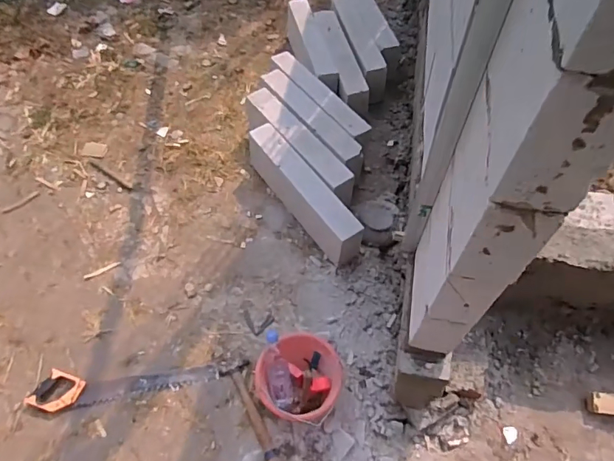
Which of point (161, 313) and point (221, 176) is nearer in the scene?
point (161, 313)

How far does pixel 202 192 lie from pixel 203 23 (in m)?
1.16

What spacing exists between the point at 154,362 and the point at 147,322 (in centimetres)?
13.8

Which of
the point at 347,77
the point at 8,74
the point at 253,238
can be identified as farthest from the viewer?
the point at 8,74

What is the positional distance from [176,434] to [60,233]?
89.0 centimetres

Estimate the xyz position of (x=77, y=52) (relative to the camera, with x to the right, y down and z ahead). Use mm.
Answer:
(-1171, -907, 2326)

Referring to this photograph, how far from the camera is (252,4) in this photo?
2508 mm

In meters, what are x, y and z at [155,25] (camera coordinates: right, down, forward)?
(-0.810, -1.094, 2.431)

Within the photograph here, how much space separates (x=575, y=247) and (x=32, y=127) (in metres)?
2.15

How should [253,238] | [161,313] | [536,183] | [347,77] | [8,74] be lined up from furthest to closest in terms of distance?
[8,74] > [347,77] > [253,238] > [161,313] > [536,183]

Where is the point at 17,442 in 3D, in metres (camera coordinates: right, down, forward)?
(-0.819, 0.600, 1.288)

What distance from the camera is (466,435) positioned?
4.237 ft

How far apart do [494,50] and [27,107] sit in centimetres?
212.0

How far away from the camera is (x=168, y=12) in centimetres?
249.1

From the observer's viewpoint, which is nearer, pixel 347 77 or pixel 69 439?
pixel 69 439

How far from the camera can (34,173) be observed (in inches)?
74.06

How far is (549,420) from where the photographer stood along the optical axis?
131.8 centimetres

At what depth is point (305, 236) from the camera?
5.580ft

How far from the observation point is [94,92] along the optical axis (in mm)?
2171

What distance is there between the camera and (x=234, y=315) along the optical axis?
1528 millimetres

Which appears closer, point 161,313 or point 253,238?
point 161,313

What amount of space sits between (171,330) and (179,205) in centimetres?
52.1

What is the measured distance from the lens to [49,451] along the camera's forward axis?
1.28 metres
